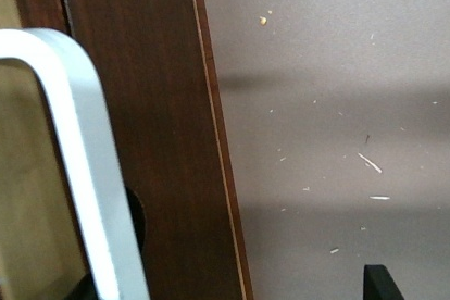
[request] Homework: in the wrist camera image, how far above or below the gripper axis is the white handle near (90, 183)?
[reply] Up by 5.1cm.
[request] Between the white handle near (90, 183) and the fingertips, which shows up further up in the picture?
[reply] The white handle near (90, 183).
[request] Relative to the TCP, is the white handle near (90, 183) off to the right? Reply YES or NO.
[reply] NO.
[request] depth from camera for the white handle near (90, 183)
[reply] 10.9cm.
